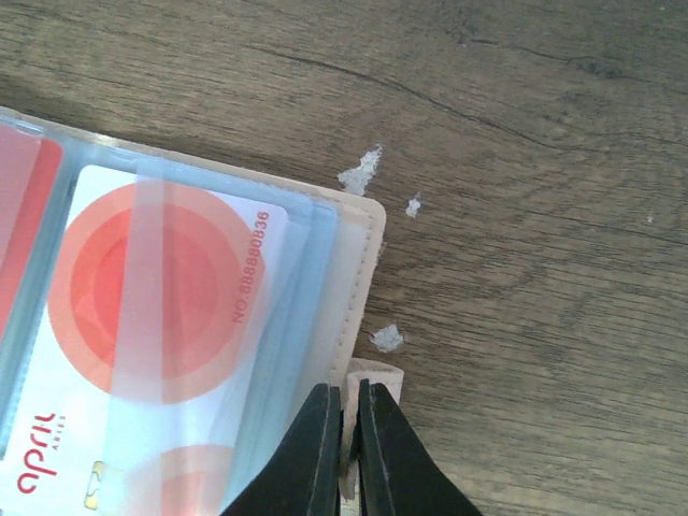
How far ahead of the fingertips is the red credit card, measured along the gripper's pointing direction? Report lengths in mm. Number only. 26
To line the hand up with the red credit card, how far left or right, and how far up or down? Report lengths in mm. left 78; up 46
